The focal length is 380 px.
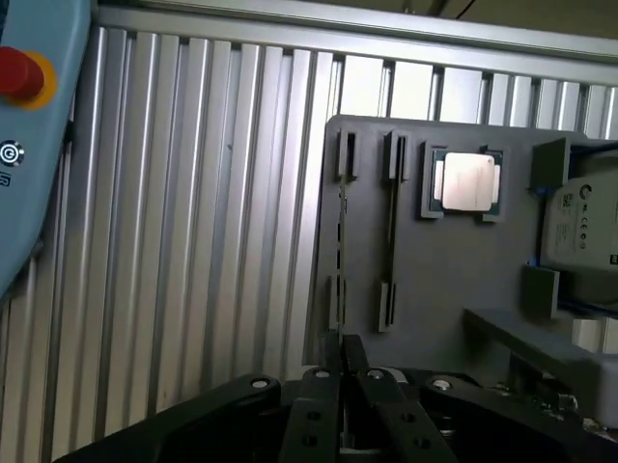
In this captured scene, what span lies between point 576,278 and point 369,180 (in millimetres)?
156

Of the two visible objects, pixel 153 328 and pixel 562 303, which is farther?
pixel 153 328

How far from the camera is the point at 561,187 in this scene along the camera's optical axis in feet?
0.895

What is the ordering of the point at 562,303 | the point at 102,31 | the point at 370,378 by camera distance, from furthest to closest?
the point at 102,31 → the point at 562,303 → the point at 370,378

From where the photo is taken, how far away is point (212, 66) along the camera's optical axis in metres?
0.293

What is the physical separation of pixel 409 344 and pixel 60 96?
0.304 m

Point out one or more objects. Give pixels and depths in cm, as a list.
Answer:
- ram [340, 241]: 29.2 cm
- grey holder [454, 280]: 29.5 cm

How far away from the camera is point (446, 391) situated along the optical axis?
0.097 m

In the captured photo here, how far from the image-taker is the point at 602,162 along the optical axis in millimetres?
239

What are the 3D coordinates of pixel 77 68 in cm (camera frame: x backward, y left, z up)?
(-25.4, 15.6, 11.3)

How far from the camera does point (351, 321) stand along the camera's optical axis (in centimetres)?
29.3

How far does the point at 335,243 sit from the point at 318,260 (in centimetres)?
1.9

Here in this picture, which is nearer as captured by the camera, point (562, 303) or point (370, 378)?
point (370, 378)

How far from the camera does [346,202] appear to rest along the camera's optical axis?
289mm

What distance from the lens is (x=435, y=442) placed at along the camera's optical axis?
73mm

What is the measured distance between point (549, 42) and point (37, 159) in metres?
0.392

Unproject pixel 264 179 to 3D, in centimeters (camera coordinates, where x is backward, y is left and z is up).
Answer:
(-29.7, 3.4, 4.4)

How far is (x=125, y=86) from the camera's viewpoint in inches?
11.51
